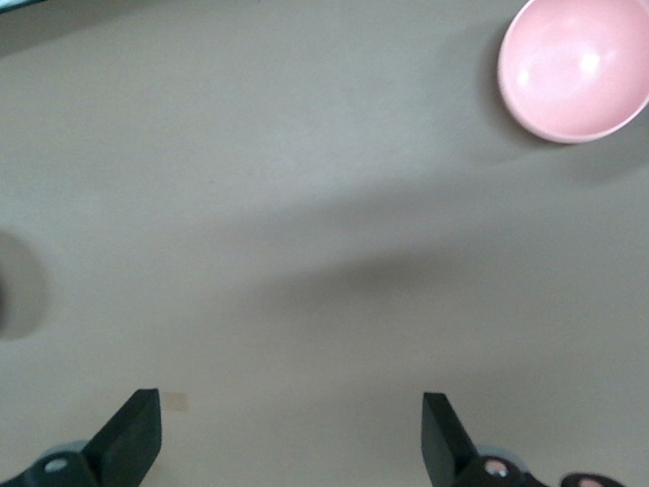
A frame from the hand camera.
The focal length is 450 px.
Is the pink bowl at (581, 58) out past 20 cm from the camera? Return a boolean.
True

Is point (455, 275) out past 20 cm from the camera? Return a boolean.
True

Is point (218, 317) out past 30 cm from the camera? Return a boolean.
True

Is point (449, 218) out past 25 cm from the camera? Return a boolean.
True

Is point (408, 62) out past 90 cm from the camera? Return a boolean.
False

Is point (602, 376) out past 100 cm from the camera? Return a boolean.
False

